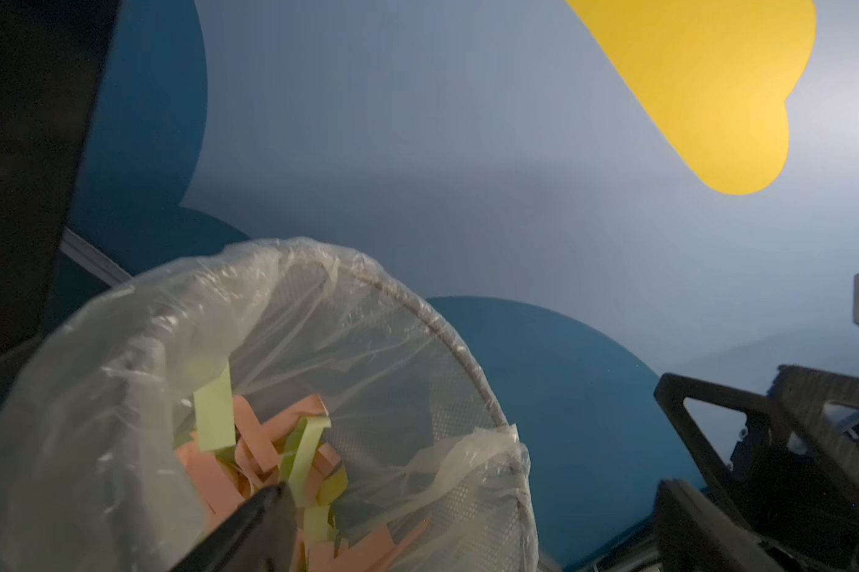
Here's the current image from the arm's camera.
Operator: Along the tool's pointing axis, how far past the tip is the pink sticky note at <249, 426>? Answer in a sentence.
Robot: The remaining forward travel before the fingers are even with the pink sticky note at <249, 426> is 0.174 m.
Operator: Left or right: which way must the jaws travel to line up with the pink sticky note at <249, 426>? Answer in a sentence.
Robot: To grasp the pink sticky note at <249, 426>, the jaws have to slide left.
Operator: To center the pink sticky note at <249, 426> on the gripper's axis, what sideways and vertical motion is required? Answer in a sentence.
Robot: In the end effector's frame, pointing the fingers straight at the pink sticky note at <249, 426> calls for a shift of 0.185 m to the left and 0.184 m down.
